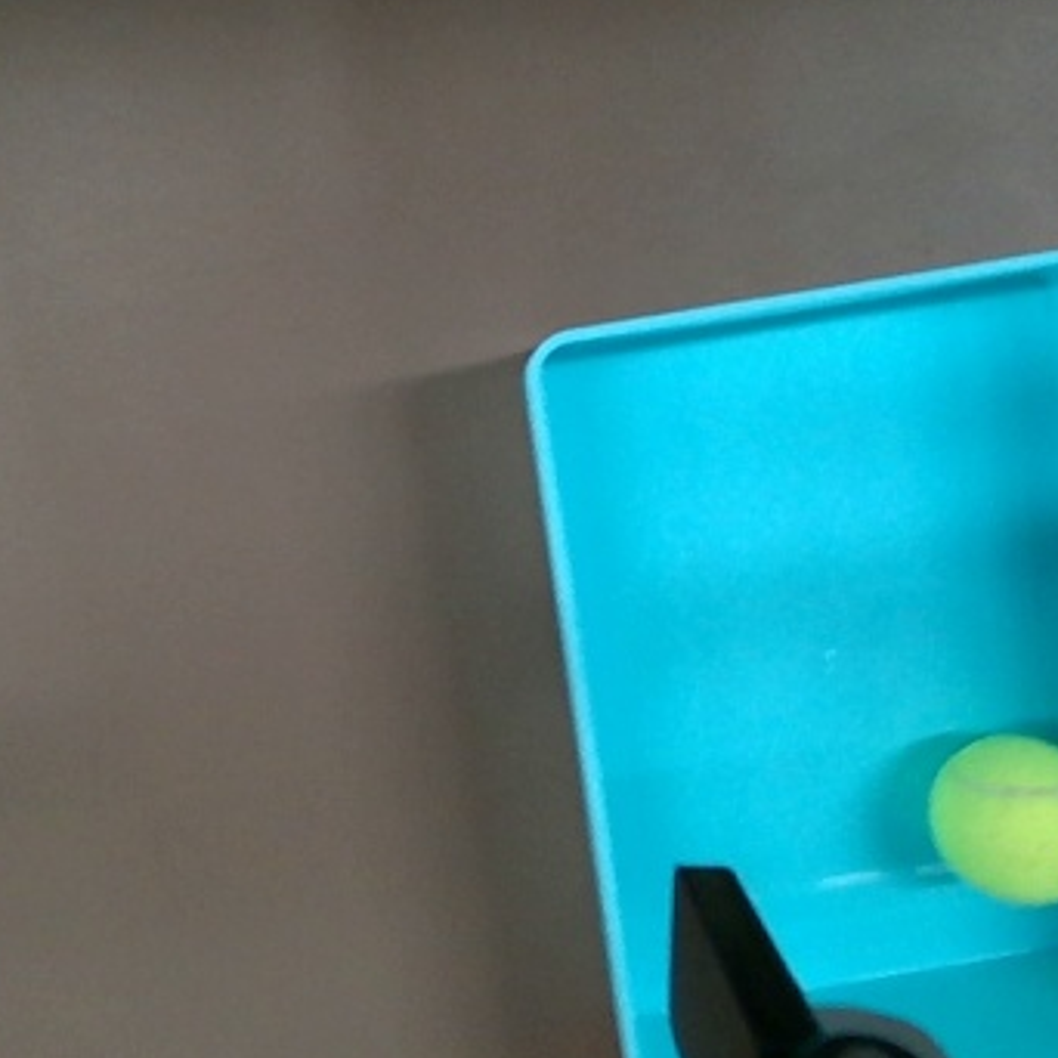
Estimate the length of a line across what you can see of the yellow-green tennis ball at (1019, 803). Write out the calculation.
Real span: about 6.7 cm
Edge pixels: (1019, 734), (1019, 907)
Apparent span = 907 - 734 = 173 px
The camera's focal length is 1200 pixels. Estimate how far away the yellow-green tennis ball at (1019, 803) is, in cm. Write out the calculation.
Distance = focal length * real span / apparent span = 1200 * 6.7 / 173 = 46.5 cm
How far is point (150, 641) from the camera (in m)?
0.496
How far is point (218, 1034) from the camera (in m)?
0.520
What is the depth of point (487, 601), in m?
0.497
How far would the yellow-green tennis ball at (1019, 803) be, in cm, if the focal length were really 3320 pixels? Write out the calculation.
Distance = focal length * real span / apparent span = 3320 * 6.7 / 173 = 128.6 cm
